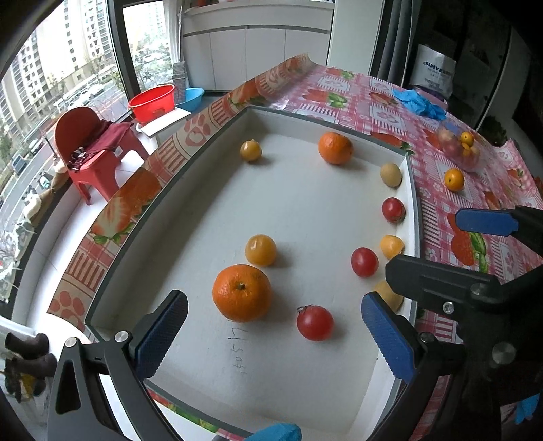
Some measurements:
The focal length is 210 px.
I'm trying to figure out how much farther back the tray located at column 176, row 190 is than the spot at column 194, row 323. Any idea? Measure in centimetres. 3.6 cm
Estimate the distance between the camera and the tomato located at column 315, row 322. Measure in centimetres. 11.6 cm
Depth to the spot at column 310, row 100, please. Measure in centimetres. 32.3 cm
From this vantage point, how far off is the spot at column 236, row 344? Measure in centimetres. 12.6 cm
